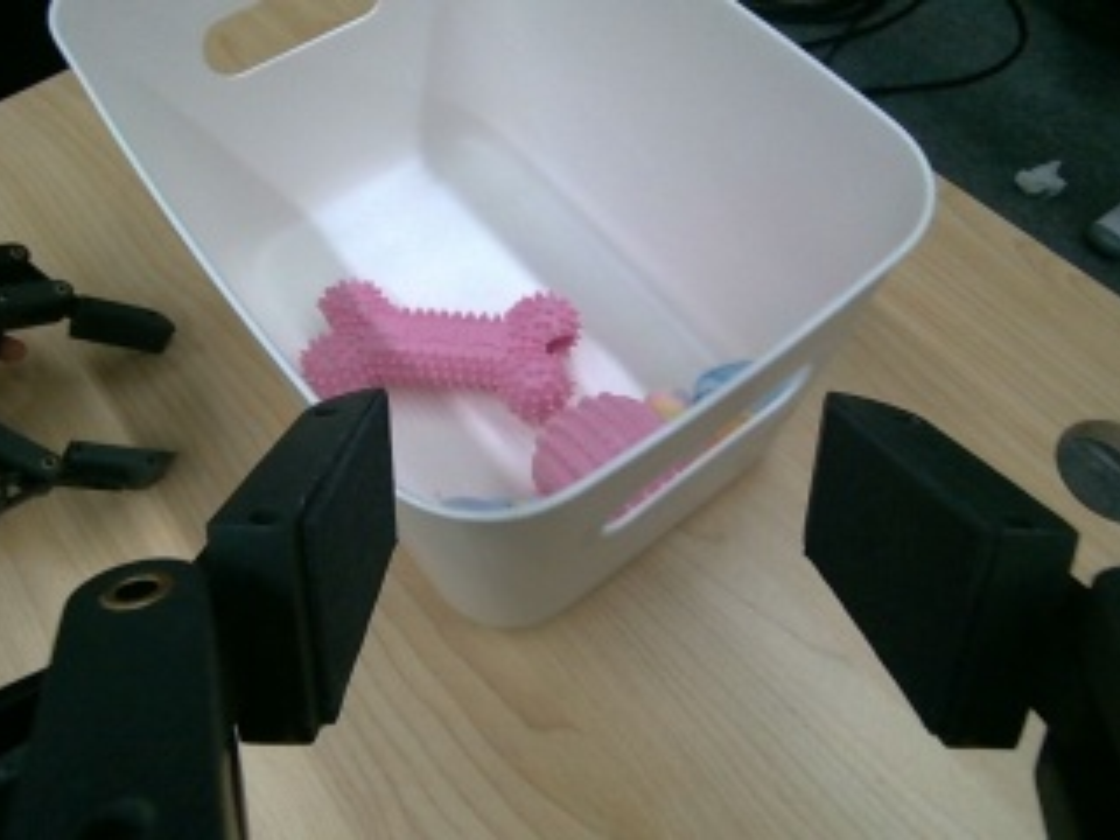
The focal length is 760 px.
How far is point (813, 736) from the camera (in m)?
0.280
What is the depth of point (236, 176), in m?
0.351
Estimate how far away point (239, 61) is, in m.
0.458
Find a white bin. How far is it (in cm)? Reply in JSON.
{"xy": [610, 152], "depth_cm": 34.1}
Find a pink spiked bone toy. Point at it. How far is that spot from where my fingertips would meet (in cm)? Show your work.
Where the fingertips would meet: pixel (601, 464), depth ~ 11.2 cm
Pink spiked bone toy: pixel (390, 344), depth ~ 31.9 cm
Ahead = object depth - fingertip depth = 31.9 - 11.2 = 20.7 cm
Right of the fingertips ~ -7.2 cm
Down from the fingertips ~ -3.8 cm
Distance = sqrt(ahead**2 + right**2 + down**2) = sqrt(20.7**2 + (-7.2)**2 + (-3.8)**2) = 22.2 cm
